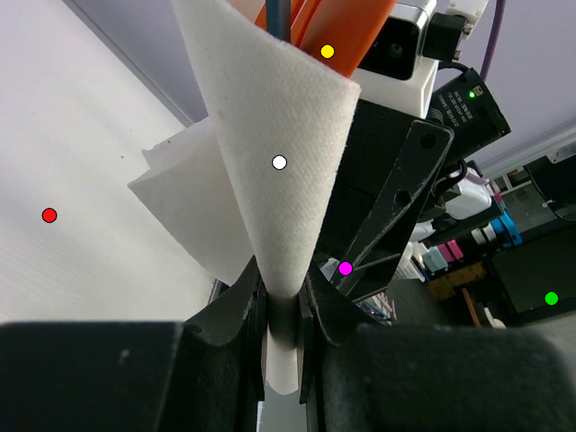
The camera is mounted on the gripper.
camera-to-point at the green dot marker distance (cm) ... 386
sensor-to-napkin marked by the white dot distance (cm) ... 8
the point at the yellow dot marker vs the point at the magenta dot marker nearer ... point at the yellow dot marker
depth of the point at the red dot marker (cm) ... 36
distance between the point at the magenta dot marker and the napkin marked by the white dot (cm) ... 11
